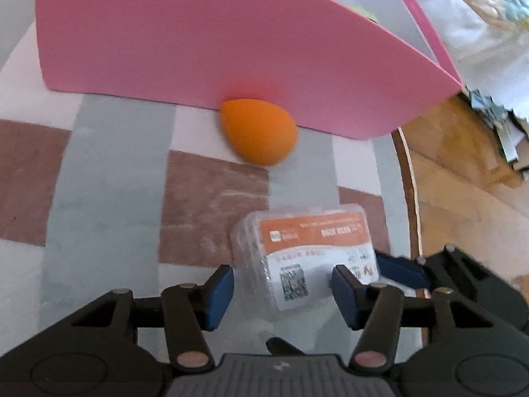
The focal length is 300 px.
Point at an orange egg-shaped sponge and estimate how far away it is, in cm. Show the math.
Location: (259, 131)
Edge pixels: (219, 123), (296, 142)
Apparent size = sqrt((296 - 219)**2 + (142 - 123)**2) = 79 px
Physical size ~ 5.2 cm
Distance from the camera = focal length * physical size / apparent size = 300 * 5.2 / 79 = 19.7 cm
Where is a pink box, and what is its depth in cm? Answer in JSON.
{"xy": [216, 32], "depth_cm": 13.1}
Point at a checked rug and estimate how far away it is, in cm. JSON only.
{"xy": [110, 178], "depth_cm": 14.5}
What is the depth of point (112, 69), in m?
0.139
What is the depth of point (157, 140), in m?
0.167
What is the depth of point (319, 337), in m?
0.181
